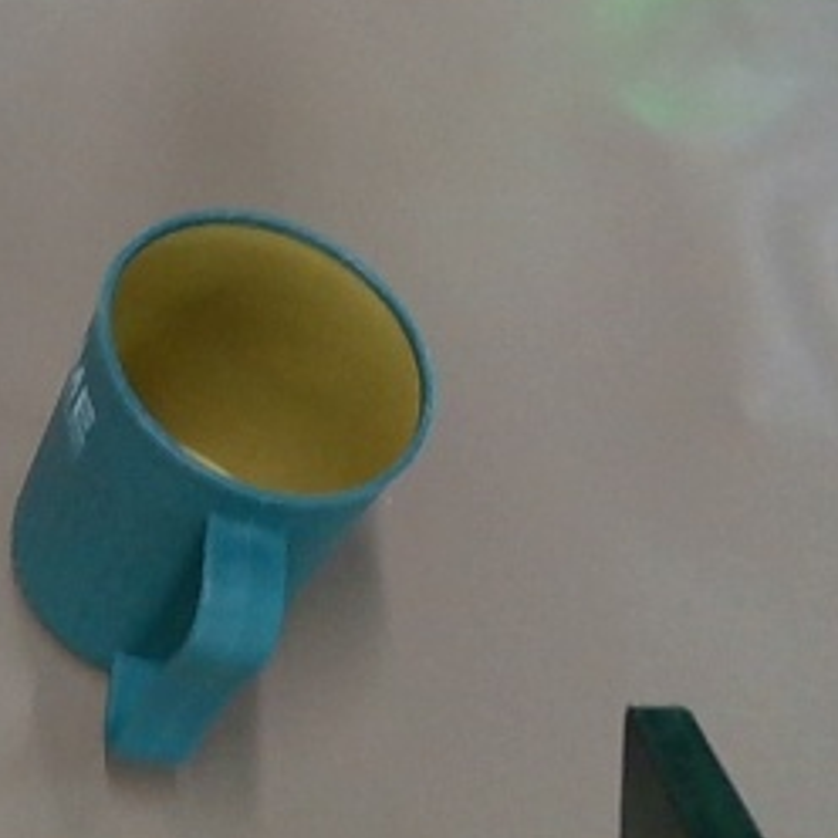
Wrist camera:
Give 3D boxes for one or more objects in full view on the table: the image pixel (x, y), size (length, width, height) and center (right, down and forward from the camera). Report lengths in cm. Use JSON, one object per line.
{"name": "blue mug", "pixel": [241, 390], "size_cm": [9.4, 7.8, 9.7], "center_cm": [-5.9, 1.7, 32.0]}

